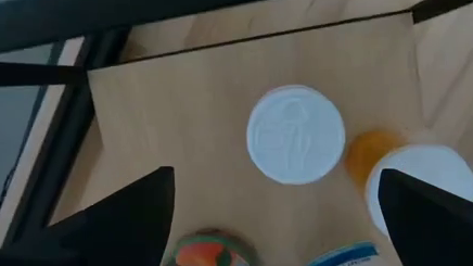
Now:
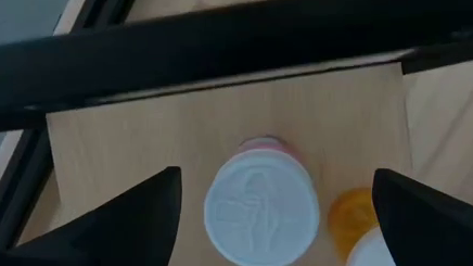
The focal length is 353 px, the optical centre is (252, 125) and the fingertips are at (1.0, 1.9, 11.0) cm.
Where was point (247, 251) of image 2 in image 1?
[284, 168]
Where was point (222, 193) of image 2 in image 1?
[263, 120]
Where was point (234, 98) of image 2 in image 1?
[260, 51]
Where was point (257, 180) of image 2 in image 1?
[292, 108]
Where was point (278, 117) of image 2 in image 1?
[300, 67]
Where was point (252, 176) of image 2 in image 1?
[288, 105]
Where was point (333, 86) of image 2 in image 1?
[350, 37]
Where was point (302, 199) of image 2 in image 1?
[331, 123]
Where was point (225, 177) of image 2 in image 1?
[265, 107]
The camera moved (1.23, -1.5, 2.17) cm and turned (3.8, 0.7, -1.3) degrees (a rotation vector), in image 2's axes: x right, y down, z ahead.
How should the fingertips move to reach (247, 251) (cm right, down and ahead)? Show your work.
In image 1: (284, 168)
Lens distortion: small
Corrected for the turn = (284, 168) rotated by (-3.8, -0.7, 1.3) degrees = (279, 193)
Parallax in y = 193 - 251 = -58 px
Pixels from centre = 193 - 125 = 68 px
Depth = (focal length × move down - pixels from centre × move ahead) / parallax = (353 × (-1.5) - 68 × 2.17) / (-58) = (-529.5 - 147.56) / (-58) = -677.06 / (-58) = 11.7 cm
Right of the camera = (x - centre x) × depth / focal length = (247 - 252) × 11.7 / 353 = -0.2 cm
Down from the camera = (y - centre y) × depth / focal length = (251 - 125) × 11.7 / 353 = 4.2 cm
From the fingertips = (right, down, depth) - fingertips = (-0.2, 4.2, 11.7) - (1.0, 1.9, 11.0) = (-1.2, 2.3, 0.7) cm
Between the fingers? no
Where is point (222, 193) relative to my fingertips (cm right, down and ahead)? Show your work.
In image 1: (263, 120)
Lens distortion: small
Corrected for the turn = (263, 120) rotated by (-3.8, -0.7, 1.3) degrees = (259, 144)
Parallax in y = 144 - 193 = -49 px
Pixels from centre = 144 - 125 = 19 px
Depth = (focal length × move down - pixels from centre × move ahead) / parallax = (353 × (-1.5) - 19 × 2.17) / (-49) = (-529.5 - 41.23) / (-49) = -570.73 / (-49) = 11.6 cm
Right of the camera = (x - centre x) × depth / focal length = (222 - 252) × 11.6 / 353 = -1.0 cm
Down from the camera = (y - centre y) × depth / focal length = (193 - 125) × 11.6 / 353 = 2.2 cm
From the fingertips = (right, down, depth) - fingertips = (-1.0, 2.2, 11.6) - (1.0, 1.9, 11.0) = (-2.0, 0.3, 0.6) cm
Between the fingers? maybe
